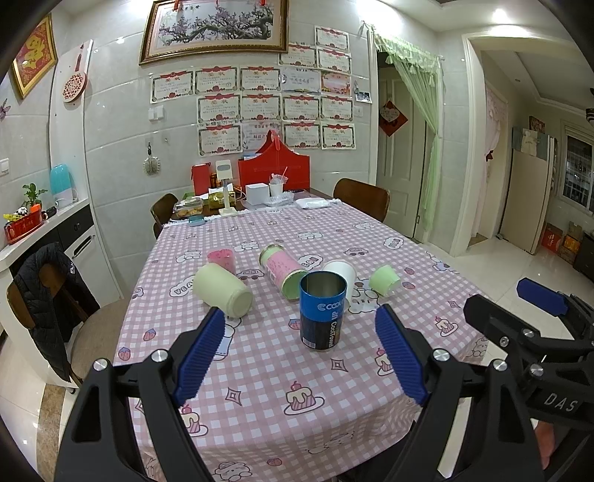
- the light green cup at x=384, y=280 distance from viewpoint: 0.432 m
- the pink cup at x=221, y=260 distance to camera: 0.470 m
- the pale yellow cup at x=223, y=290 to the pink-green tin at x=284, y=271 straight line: 0.124 m
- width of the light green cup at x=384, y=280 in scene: 0.060 m
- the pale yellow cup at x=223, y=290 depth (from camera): 0.379 m
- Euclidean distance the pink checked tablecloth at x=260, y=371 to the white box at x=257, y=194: 0.905 m
